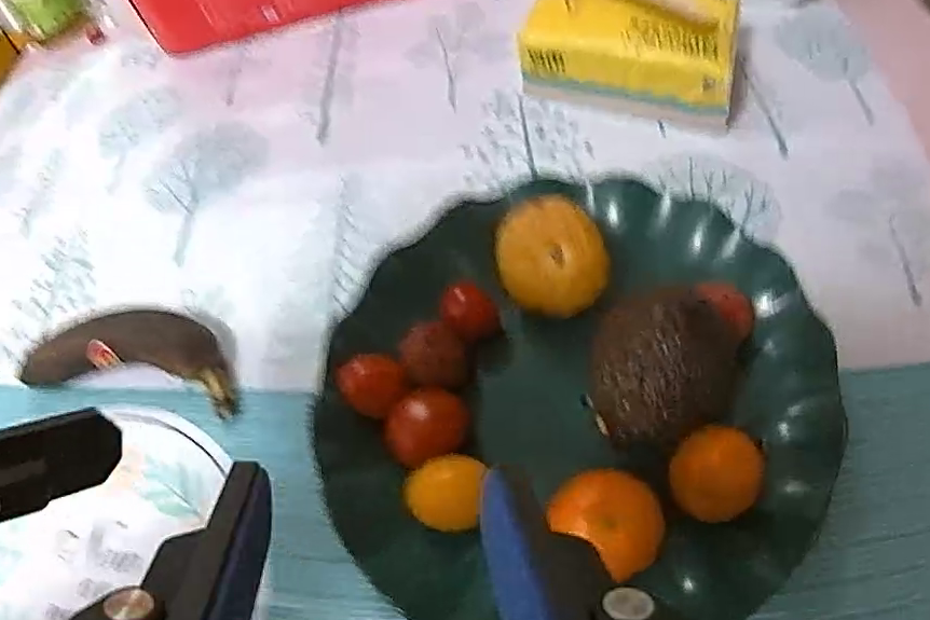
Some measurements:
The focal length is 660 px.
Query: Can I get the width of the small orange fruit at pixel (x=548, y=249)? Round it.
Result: 5 centimeters
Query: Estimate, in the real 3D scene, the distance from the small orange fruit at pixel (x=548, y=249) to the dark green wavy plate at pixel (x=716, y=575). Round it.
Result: 16 centimeters
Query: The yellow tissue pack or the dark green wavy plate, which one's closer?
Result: the dark green wavy plate
